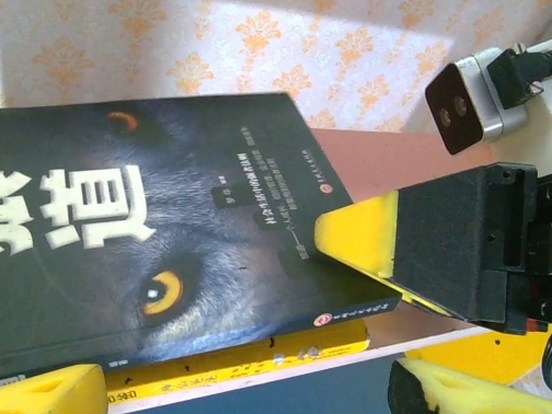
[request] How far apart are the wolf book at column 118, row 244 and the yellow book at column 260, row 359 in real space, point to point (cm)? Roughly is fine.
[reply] The real-world distance between the wolf book at column 118, row 244 and the yellow book at column 260, row 359 is approximately 8 cm.
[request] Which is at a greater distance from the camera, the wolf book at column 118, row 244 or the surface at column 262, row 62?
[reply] Of the wolf book at column 118, row 244 and the surface at column 262, row 62, the more distant from the viewpoint is the surface at column 262, row 62.
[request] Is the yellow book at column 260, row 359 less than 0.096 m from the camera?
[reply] No
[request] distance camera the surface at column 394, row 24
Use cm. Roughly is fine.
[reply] From the lens, the surface at column 394, row 24 is about 59 cm away.
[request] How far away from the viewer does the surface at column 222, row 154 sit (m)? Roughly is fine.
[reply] From the viewpoint of this photo, the surface at column 222, row 154 is 0.22 m away.
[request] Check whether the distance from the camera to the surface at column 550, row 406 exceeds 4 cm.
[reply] Yes
